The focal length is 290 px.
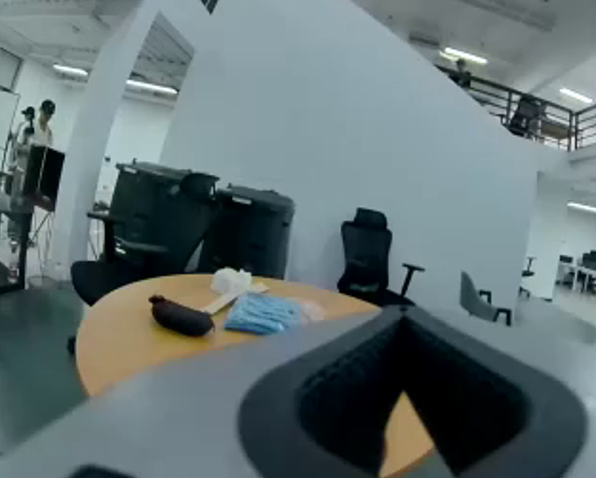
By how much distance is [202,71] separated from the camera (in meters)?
2.76

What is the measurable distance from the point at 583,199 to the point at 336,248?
20.348 ft

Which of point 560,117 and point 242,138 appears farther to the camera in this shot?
point 560,117

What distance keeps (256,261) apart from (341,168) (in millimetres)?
1170

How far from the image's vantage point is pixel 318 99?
2.57 meters

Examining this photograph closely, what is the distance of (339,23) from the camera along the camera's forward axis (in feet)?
7.95

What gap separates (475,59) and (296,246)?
6.64 metres

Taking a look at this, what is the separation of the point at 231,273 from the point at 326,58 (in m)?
2.40

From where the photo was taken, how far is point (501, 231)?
7.993 ft

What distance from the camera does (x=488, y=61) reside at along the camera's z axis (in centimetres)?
516.2

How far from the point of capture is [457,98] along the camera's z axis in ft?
7.59

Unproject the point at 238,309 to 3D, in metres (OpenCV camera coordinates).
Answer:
(-0.170, 0.201, 0.878)

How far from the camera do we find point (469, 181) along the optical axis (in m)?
2.42

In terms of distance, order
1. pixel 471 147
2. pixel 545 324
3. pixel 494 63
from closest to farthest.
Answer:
pixel 471 147
pixel 545 324
pixel 494 63

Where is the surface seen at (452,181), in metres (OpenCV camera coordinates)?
(1.463, -0.515, 2.456)

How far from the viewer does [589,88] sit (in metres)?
4.00

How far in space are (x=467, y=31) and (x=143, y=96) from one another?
7296 millimetres

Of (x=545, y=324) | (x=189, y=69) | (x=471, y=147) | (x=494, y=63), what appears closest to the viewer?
(x=471, y=147)

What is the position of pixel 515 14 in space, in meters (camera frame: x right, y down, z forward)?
(4.154, -4.530, 3.480)

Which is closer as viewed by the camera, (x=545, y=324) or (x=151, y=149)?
(x=545, y=324)

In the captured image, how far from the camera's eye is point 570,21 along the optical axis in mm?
2712

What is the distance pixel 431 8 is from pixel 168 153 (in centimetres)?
604.5

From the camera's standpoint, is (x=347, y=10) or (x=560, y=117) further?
(x=560, y=117)
